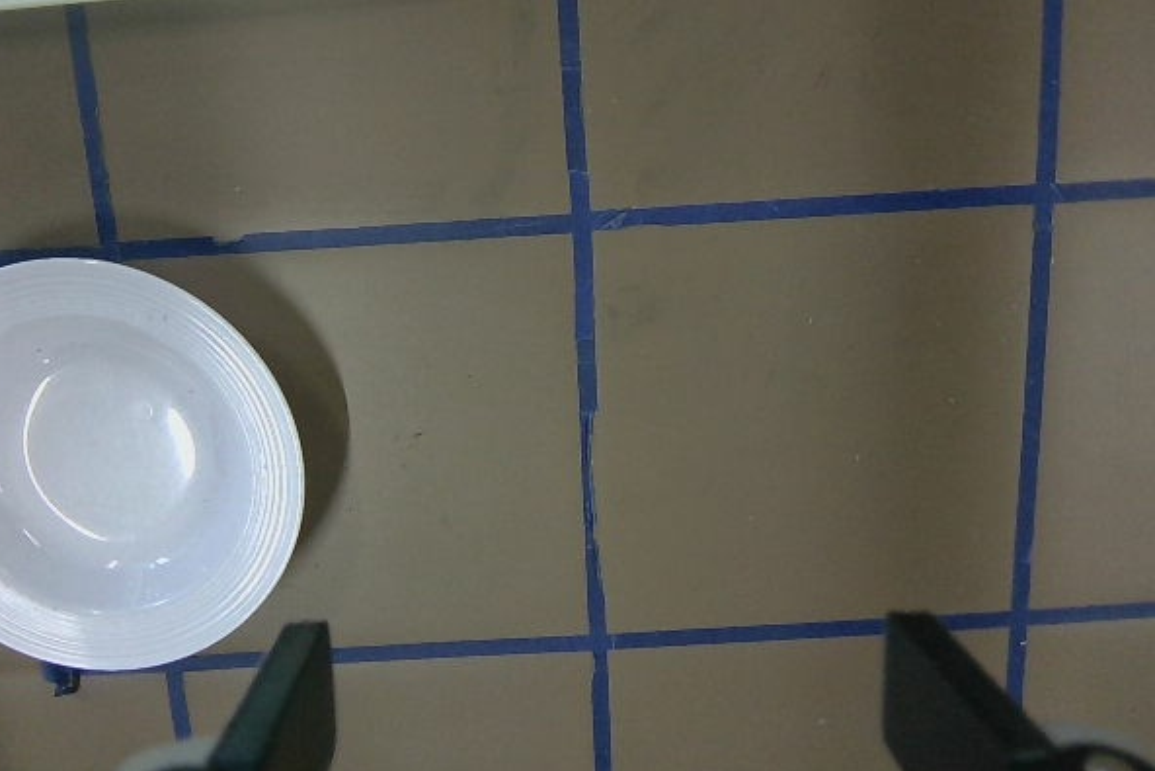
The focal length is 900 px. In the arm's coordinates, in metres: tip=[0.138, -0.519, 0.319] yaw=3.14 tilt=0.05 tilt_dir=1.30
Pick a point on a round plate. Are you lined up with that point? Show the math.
Round plate: at (108, 485)
Going straight down, the gripper lands at: (568, 334)
Gap right in the picture ≈ -0.249 m
Gap up in the picture ≈ -0.078 m
Picture right, in the arm's axes = (cos(yaw), sin(yaw)) = (cos(3.14), sin(3.14)) = (-1.000, 0.002)
Picture up, in the arm's axes = (-sin(yaw), cos(yaw)) = (-0.002, -1.000)
Move = gap right × picture right + gap up × picture up = -0.249 × (-1.000, 0.002) + (-0.078) × (-0.002, -1.000) = (0.249, 0.078) m
New position = tip + move = (0.138, -0.519) + (0.249, 0.078) = (0.387, -0.441) m
Distance to move = √(0.249² + 0.078²) = 0.261 m
Lined up (within 0.02 m)? 0.261 ≥ 0.02, so no
